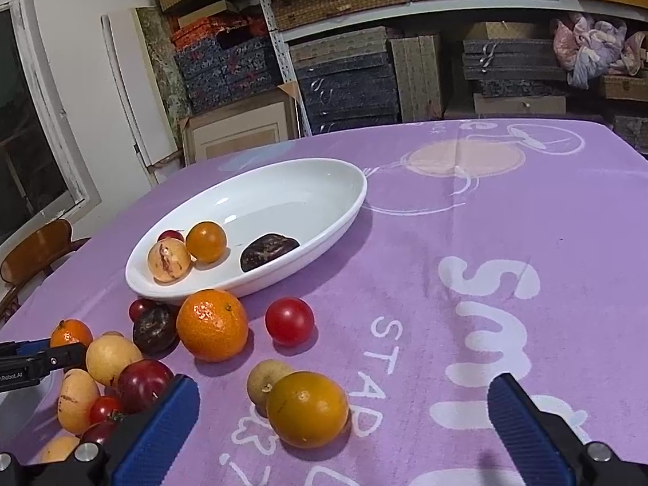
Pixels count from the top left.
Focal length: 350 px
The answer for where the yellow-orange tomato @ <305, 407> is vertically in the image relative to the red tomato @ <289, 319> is down.
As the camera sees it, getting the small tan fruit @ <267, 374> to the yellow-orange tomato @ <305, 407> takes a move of 2.4 cm right, 0.7 cm down and 3.1 cm back.
